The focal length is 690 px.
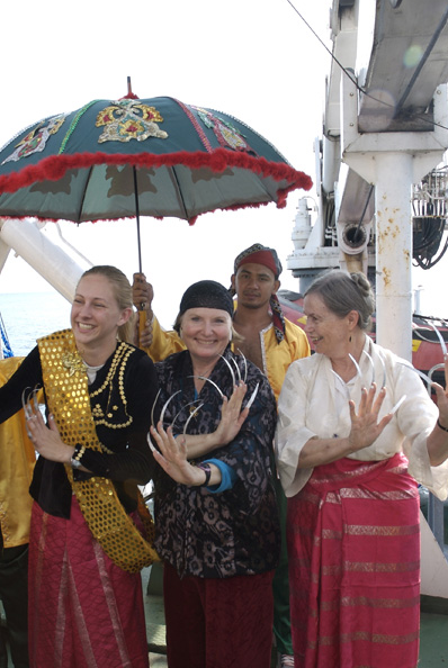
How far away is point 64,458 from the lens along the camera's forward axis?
226 centimetres

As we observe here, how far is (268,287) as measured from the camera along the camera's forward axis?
319 centimetres

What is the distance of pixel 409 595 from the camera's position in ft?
7.60

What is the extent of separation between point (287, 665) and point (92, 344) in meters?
1.86

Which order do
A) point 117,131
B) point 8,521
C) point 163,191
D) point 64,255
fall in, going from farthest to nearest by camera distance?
1. point 64,255
2. point 163,191
3. point 8,521
4. point 117,131

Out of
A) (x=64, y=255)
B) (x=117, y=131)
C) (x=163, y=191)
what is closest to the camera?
(x=117, y=131)

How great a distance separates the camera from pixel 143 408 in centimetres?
237

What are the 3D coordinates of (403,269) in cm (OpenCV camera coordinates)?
(112, -40, 438)

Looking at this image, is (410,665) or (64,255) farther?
(64,255)

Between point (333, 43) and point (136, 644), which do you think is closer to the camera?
point (136, 644)

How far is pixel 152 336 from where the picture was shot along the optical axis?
3.19 metres

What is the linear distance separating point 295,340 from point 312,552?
1194 millimetres

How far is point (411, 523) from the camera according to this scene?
7.70 feet

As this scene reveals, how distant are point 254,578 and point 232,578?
0.09m

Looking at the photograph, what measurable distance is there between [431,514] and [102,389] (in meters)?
2.64

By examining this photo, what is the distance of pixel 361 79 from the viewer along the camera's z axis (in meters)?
4.30

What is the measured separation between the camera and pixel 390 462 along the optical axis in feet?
7.87

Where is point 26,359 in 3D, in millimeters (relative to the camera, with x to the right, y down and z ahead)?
(-720, 93, 2468)

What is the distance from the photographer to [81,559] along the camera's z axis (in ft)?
7.63

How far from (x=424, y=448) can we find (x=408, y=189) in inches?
98.2

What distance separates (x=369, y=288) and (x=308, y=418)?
514 mm

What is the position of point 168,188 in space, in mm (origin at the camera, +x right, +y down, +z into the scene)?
(-267, -689, 3301)

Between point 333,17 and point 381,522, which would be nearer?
point 381,522
